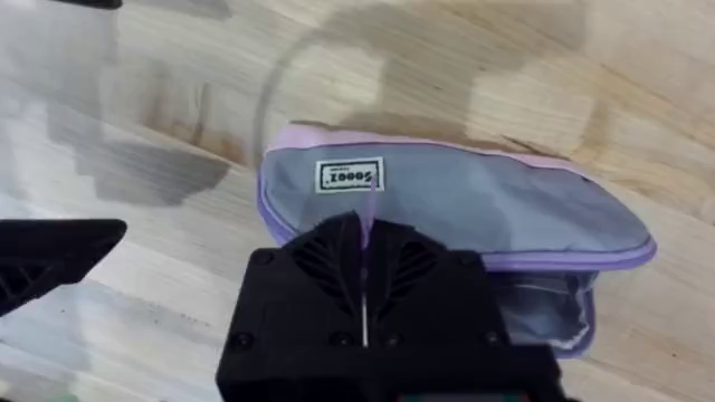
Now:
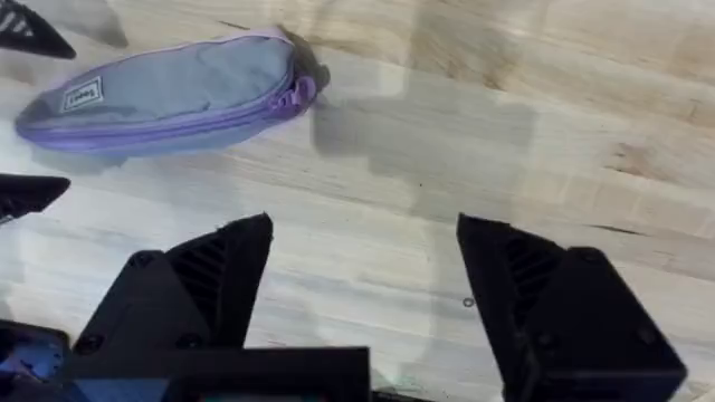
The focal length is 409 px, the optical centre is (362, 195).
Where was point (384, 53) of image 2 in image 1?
[687, 202]
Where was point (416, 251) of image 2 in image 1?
out of view
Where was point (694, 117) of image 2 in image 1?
out of view
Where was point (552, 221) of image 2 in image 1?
out of view
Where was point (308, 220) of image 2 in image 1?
hidden
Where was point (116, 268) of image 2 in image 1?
hidden
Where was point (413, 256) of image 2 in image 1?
out of view
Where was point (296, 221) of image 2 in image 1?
hidden
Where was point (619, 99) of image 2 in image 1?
out of view
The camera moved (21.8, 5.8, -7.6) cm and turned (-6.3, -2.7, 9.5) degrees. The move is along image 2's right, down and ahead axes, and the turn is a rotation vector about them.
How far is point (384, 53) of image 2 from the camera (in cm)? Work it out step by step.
In image 1: (687, 202)
Lens distortion: small
Without the rotation = (687, 202) rotated by (6.3, 2.7, -9.5) degrees = (716, 98)
Parallax in x = 716 − 384 = 332 px
Pixels from centre = 716 − 362 = 354 px
Depth = (focal length × move right − pixels from centre × move ahead) ÷ parallax = (409 × 21.8 − 354 × (-7.6)) ÷ 332 = (8916.2 − (-2690.4)) ÷ 332 = 11606.6 ÷ 332 = 35.0 cm
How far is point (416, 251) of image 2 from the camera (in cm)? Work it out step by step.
In image 1: out of view, so can't triangulate
Depth by eye ≈ 42.5 cm
